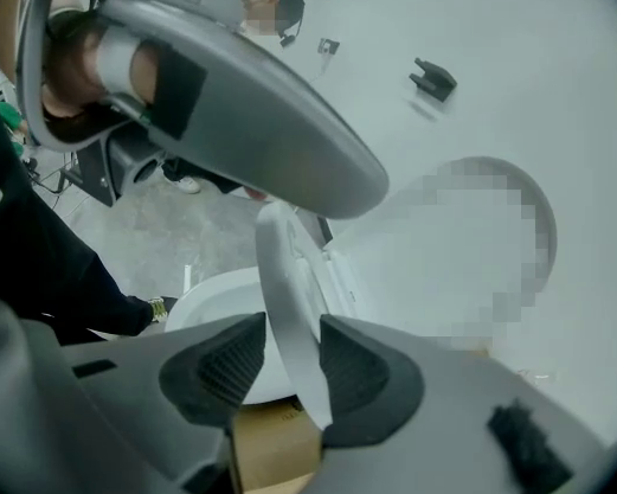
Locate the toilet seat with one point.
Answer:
(289, 300)

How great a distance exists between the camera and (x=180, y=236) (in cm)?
82.8

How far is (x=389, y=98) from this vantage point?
2.204 feet

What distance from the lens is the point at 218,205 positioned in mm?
1023

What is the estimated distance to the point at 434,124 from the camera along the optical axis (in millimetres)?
526

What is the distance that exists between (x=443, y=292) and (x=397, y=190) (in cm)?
52.1

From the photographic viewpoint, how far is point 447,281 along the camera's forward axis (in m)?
0.35

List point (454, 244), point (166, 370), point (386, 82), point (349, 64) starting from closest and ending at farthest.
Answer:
point (166, 370) < point (454, 244) < point (386, 82) < point (349, 64)

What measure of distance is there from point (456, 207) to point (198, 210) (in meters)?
1.18

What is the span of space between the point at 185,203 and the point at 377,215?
1.06 metres

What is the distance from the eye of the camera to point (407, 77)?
0.55 metres

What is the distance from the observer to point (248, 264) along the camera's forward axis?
0.92m

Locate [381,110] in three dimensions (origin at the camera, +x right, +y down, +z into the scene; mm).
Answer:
(389, -677, 725)

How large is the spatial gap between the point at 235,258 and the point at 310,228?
56.5 cm

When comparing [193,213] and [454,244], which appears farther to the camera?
[193,213]

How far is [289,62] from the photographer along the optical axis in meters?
1.46

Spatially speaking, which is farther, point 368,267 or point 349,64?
point 349,64

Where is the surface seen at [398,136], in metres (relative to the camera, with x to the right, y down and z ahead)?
(0.420, -0.487, 0.680)
